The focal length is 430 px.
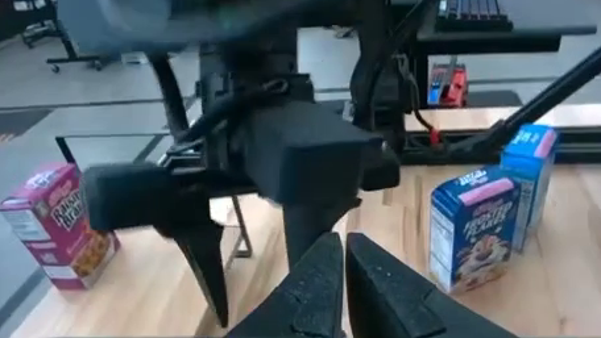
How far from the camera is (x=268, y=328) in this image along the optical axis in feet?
0.198

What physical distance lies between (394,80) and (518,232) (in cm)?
25.2

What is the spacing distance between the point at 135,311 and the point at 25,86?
173.75 inches

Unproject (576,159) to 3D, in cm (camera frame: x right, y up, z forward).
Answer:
(38.5, 1.3, 58.8)

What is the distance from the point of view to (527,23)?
0.908 meters

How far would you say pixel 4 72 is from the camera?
4467 mm

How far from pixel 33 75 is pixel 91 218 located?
4889 mm

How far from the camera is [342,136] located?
0.629ft

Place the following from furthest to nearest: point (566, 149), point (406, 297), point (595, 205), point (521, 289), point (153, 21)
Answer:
point (566, 149), point (595, 205), point (521, 289), point (153, 21), point (406, 297)

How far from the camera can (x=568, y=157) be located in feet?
1.934

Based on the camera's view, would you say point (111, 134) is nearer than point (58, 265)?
No

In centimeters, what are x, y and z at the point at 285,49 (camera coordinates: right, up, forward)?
(-0.8, 6.5, 23.4)

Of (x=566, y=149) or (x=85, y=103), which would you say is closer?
(x=566, y=149)

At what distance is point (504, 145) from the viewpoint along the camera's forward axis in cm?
59.6

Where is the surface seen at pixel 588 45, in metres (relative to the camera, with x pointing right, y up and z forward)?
(2.001, 0.860, 2.935)

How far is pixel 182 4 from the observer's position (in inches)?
6.16

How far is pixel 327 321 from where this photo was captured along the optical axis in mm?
62

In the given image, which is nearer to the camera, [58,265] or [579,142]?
[58,265]

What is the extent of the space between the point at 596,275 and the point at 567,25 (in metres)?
0.645

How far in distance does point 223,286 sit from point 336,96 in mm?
2716

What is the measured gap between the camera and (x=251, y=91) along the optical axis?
222 millimetres

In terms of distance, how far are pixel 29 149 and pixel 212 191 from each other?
126.01 inches

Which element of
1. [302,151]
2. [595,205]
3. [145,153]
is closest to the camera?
[302,151]
